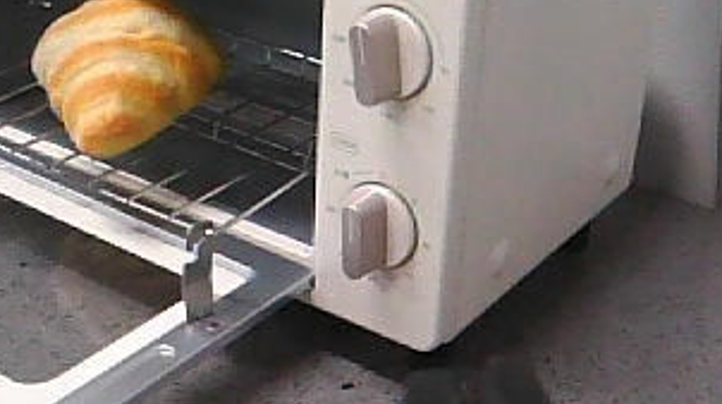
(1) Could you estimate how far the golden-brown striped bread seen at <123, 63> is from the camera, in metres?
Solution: approx. 0.523 metres
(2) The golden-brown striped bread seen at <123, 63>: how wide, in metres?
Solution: approx. 0.076 metres
